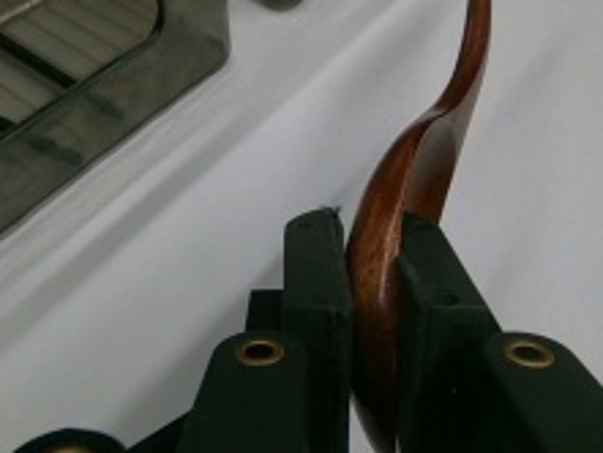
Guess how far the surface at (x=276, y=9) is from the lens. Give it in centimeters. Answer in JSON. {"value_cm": 25.4}
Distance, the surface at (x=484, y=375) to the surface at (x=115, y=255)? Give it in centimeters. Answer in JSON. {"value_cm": 14.0}
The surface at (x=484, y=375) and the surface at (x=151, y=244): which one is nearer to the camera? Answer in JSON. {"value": "surface at (x=484, y=375)"}
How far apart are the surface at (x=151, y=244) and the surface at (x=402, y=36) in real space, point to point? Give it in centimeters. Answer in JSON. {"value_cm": 13.6}
